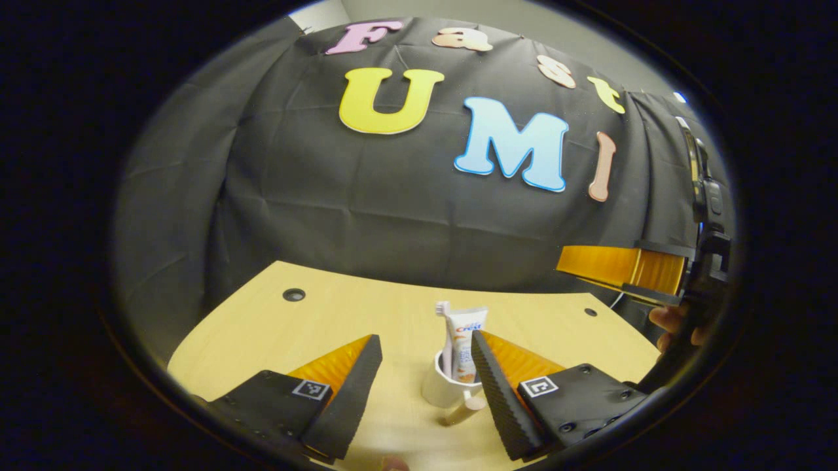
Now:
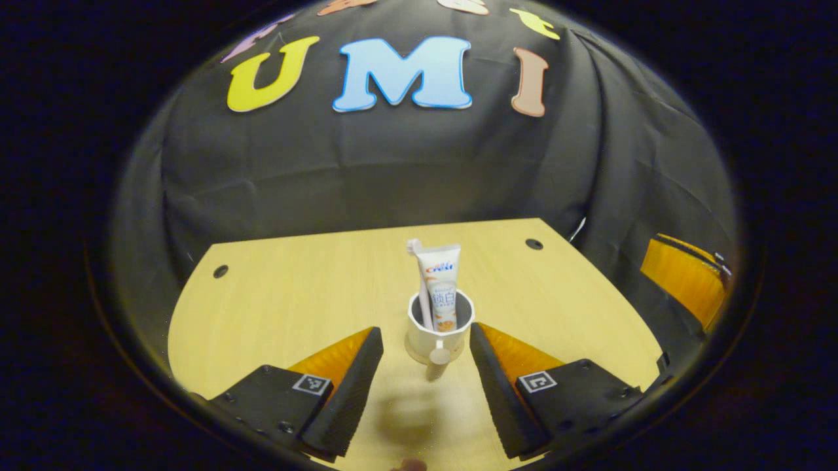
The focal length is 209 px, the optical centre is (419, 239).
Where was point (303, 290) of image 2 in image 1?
[419, 337]
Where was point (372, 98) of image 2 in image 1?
[490, 166]
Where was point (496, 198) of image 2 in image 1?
[563, 272]
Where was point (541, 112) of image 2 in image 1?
[605, 197]
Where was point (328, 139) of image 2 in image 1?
[444, 194]
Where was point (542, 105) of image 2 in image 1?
[607, 190]
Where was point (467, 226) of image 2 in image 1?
[542, 294]
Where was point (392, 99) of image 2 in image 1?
[507, 172]
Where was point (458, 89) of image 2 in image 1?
[557, 173]
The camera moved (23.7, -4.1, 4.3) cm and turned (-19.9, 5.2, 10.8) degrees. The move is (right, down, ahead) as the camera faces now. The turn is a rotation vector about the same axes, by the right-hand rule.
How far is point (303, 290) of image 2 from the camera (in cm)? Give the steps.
Same point in image 1: (419, 337)
Lens distortion: too large to triangulate
Estimated depth ≈ 38.3 cm
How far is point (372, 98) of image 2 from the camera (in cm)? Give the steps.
Same point in image 1: (490, 166)
Lens distortion: too large to triangulate
Estimated depth ≈ 44.7 cm
